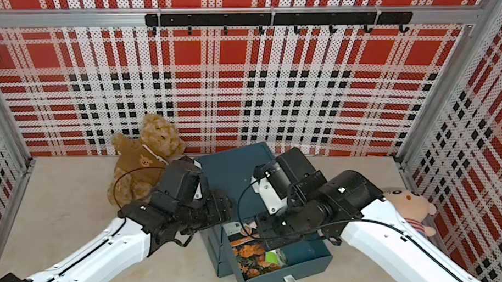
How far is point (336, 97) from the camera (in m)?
1.141
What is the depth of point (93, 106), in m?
1.151
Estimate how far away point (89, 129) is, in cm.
122.1
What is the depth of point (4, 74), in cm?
105.0
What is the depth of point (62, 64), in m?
1.037
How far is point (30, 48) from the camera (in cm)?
98.7
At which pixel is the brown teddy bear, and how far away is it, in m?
(142, 160), 1.120 m
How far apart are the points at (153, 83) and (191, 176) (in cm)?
51.8
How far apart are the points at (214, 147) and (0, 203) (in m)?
0.657
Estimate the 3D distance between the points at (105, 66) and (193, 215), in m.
0.541
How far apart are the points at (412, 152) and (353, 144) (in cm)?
17.1
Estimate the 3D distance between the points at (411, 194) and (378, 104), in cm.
28.2
